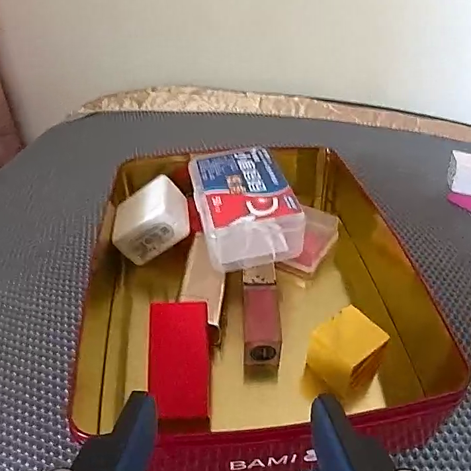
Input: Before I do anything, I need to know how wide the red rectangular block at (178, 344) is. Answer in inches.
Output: around 1.2 in
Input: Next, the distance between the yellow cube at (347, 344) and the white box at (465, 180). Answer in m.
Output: around 0.237 m
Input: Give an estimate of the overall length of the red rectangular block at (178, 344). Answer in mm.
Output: around 61 mm
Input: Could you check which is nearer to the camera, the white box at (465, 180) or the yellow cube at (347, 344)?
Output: the yellow cube
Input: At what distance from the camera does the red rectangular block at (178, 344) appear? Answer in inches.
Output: around 8.1 in
